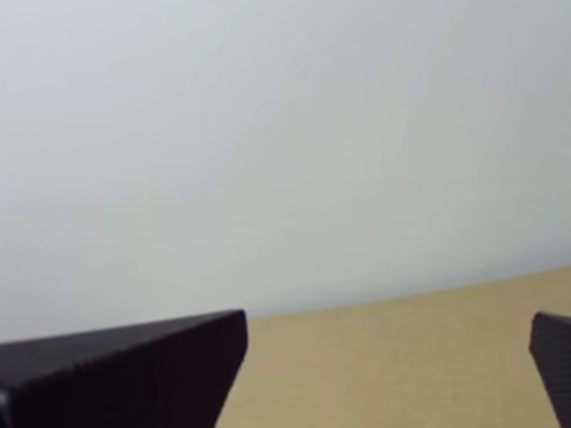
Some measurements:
Give the depth of pixel x=331, y=280 relative to the camera. No need to be exact.
583 mm
Give the depth of pixel x=153, y=147 relative to the camera. No need to be exact.
570 mm
Give the depth of pixel x=517, y=233 relative to the camera. No need to be exact.
555 mm
Give the depth of pixel x=537, y=291 relative to the camera. No need to be exact.
483 mm
Give the depth of pixel x=489, y=253 relative to the camera. No need to be exact.
562 mm
Give the depth of pixel x=567, y=277 relative to the camera. No need to be exact.
500 mm
What's the depth of pixel x=462, y=191 in this frame? No need to be exact.
552 mm
Please determine how far apart pixel x=567, y=277 and pixel x=517, y=233 are. No need to be exact.
86 mm
